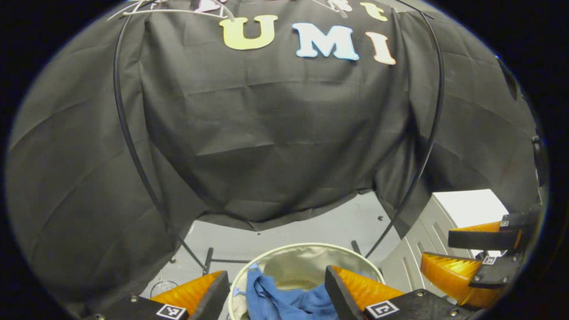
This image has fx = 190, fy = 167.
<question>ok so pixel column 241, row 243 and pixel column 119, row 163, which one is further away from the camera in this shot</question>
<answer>pixel column 241, row 243</answer>
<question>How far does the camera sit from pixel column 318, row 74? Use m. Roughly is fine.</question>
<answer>0.84 metres</answer>
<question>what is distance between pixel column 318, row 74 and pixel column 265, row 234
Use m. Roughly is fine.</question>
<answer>1.16 metres</answer>
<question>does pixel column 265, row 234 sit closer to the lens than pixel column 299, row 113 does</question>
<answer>nope</answer>
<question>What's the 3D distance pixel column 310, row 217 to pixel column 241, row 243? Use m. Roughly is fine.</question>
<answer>0.54 metres</answer>
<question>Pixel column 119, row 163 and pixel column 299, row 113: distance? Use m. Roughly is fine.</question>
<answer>1.00 metres</answer>
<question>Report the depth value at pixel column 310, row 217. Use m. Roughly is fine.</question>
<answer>1.26 metres</answer>
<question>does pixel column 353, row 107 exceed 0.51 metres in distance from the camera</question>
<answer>yep</answer>
